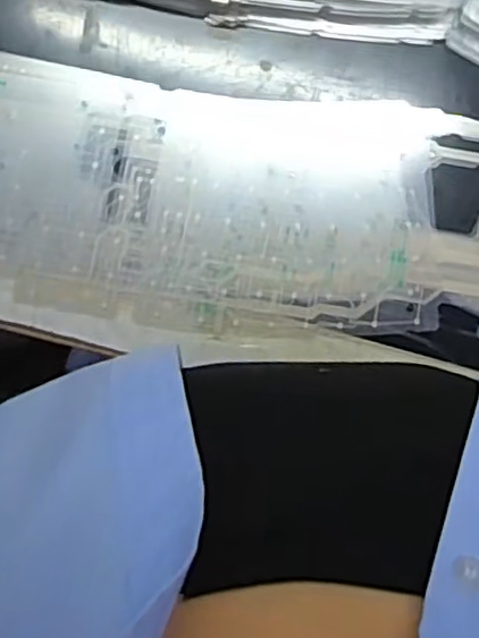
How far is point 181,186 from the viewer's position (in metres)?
0.372

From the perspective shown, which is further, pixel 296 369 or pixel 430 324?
pixel 430 324

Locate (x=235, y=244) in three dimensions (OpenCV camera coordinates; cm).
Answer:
(-0.2, -4.0, 37.6)

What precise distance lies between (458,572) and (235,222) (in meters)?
0.198

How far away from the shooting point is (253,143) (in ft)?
1.211

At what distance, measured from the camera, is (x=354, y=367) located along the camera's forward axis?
1.048ft

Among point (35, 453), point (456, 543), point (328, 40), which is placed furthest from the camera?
point (328, 40)

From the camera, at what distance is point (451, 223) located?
1.215 ft

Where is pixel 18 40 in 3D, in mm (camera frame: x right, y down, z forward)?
(-116, -146, 371)

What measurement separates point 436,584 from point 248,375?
10.8cm

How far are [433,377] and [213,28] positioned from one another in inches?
8.33

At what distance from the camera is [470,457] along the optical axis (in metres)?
0.279

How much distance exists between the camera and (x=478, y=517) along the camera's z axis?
0.860 feet

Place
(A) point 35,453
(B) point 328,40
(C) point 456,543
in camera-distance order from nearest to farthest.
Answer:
(C) point 456,543
(A) point 35,453
(B) point 328,40

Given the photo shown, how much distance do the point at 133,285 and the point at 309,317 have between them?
0.092 meters

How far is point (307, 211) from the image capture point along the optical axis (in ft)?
1.217

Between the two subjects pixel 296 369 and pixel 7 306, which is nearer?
pixel 296 369

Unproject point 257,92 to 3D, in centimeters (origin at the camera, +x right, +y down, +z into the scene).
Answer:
(0.9, -12.0, 36.9)

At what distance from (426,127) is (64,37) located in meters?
0.198

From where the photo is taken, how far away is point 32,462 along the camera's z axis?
285mm

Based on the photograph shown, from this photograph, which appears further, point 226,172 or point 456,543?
point 226,172

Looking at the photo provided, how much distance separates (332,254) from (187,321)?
82mm

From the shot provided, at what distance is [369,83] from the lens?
14.35 inches
